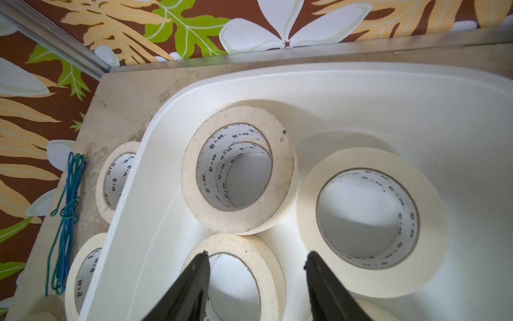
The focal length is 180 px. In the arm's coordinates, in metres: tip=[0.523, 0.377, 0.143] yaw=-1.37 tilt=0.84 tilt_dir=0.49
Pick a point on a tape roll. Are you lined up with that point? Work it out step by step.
Tape roll: at (244, 242)
Where the gripper would land, going straight down: (289, 243)
Offset right in the image ≈ -0.041 m
Offset up in the image ≈ 0.002 m
Image right, in the arm's axes = (cos(yaw), sin(yaw)) = (cos(-1.37), sin(-1.37)) = (0.199, -0.980)
Image up, in the arm's axes = (-sin(yaw), cos(yaw)) = (0.980, 0.199)
Move = offset right × image right + offset up × image up = -0.041 × (0.199, -0.980) + 0.002 × (0.980, 0.199) = (-0.006, 0.041) m
New position = tip + move = (0.523, 0.377) + (-0.006, 0.041) = (0.517, 0.418) m
Distance to move = √((-0.006)² + 0.041²) = 0.041 m
Lined up (within 0.02 m)? 0.041 ≥ 0.02, so no
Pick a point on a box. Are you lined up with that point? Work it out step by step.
Box: at (153, 222)
Where the gripper would land, going straight down: (289, 243)
Offset right in the image ≈ -0.149 m
Offset up in the image ≈ 0.020 m
Image right, in the arm's axes = (cos(yaw), sin(yaw)) = (cos(-1.37), sin(-1.37)) = (0.199, -0.980)
Image up, in the arm's axes = (-sin(yaw), cos(yaw)) = (0.980, 0.199)
Move = offset right × image right + offset up × image up = -0.149 × (0.199, -0.980) + 0.020 × (0.980, 0.199) = (-0.010, 0.150) m
New position = tip + move = (0.523, 0.377) + (-0.010, 0.150) = (0.513, 0.527) m
Distance to move = √((-0.010)² + 0.150²) = 0.150 m
Lined up (within 0.02 m)? 0.150 ≥ 0.02, so no
